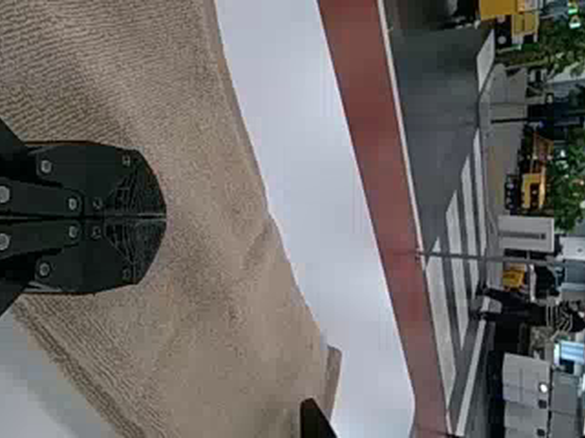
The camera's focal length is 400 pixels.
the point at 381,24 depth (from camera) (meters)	2.64
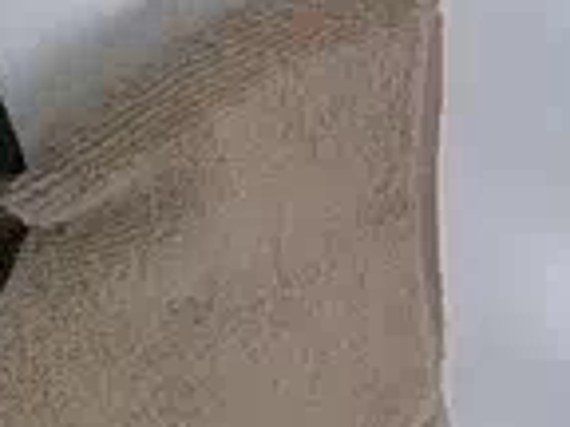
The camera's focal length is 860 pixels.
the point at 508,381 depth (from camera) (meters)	0.47
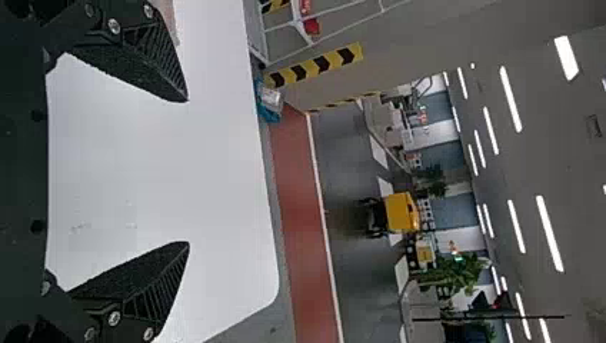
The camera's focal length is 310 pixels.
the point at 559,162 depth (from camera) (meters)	4.20
